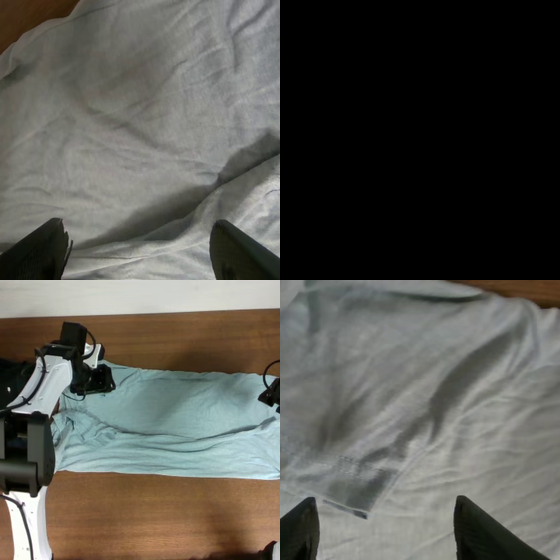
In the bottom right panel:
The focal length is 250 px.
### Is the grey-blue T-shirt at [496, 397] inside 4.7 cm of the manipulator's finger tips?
No

